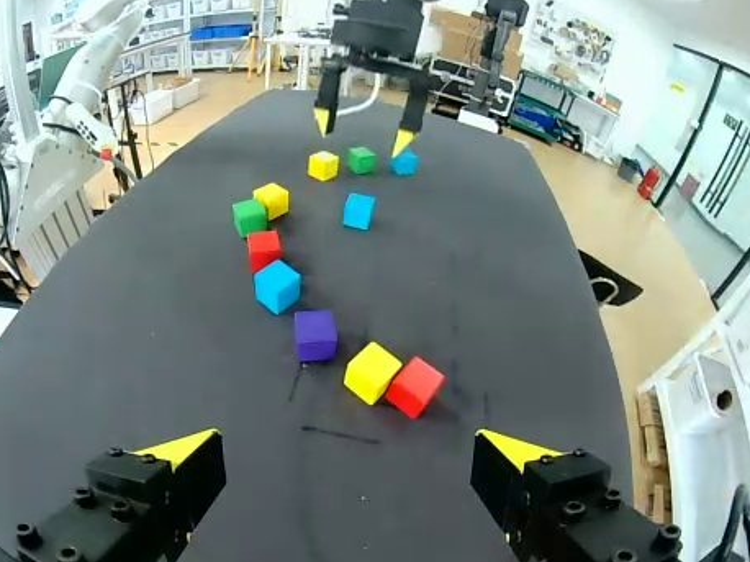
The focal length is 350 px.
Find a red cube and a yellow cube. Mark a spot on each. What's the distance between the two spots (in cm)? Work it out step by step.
Red cube: at (413, 387), depth ~ 24.4 cm
Yellow cube: at (374, 367), depth ~ 25.0 cm
Offset in the image plane ~ 3.1 cm
Depth offset = 25.0 - 24.4 = 0.6 cm
Straight-line distance = sqrt(offset in the image plane**2 + depth offset**2) = sqrt(3.1**2 + 0.6**2) = 3.2 cm
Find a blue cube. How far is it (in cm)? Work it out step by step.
Position in the image: (275, 281)
Edge pixels: (262, 270), (293, 301)
Apparent span = sqrt((293 - 262)**2 + (301 - 270)**2) = 44 px
Real span ~ 3.9 cm
Distance = focal length * real span / apparent span = 350 * 3.9 / 44 = 31.0 cm
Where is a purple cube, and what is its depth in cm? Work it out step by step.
Position in the image: (315, 325)
Edge pixels: (316, 312), (316, 361)
Apparent span = 361 - 312 = 49 px
Real span ~ 3.9 cm
Distance = focal length * real span / apparent span = 350 * 3.9 / 49 = 27.9 cm
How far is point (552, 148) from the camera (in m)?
3.128
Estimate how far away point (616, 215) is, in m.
2.385
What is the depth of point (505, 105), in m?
2.880
